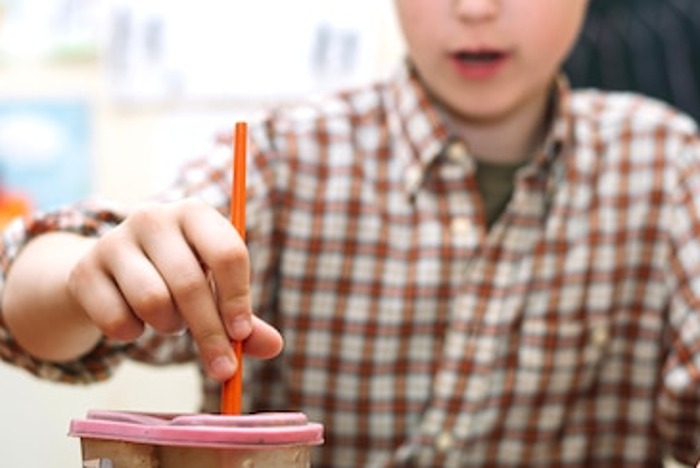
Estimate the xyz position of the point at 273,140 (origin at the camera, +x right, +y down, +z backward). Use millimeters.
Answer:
(-71, -86, -1288)

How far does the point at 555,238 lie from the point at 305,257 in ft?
0.76

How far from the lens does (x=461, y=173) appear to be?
128 cm

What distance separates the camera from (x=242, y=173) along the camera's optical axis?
2.04 ft

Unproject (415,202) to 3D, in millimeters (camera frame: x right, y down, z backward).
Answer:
(60, -29, -1289)

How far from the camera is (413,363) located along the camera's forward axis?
127 centimetres

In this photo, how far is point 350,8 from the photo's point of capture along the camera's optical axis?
199cm

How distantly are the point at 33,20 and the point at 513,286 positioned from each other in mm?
1099

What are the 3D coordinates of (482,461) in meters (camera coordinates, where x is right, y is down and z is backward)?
(0.12, 0.20, -1.26)

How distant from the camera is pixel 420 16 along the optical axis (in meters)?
1.19

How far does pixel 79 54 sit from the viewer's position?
2070 mm

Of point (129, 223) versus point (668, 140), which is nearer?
point (129, 223)

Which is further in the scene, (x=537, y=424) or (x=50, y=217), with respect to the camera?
(x=537, y=424)

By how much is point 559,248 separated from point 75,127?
996mm

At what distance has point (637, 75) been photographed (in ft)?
6.05

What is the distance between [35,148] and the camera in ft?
6.85

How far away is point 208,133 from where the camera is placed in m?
2.03

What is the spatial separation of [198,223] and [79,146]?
146cm

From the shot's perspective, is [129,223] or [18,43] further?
[18,43]

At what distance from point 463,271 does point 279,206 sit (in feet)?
0.59

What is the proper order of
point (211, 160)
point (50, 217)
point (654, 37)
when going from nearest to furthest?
point (50, 217) → point (211, 160) → point (654, 37)

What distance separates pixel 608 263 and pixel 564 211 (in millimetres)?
64

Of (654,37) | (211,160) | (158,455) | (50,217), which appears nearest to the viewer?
(158,455)
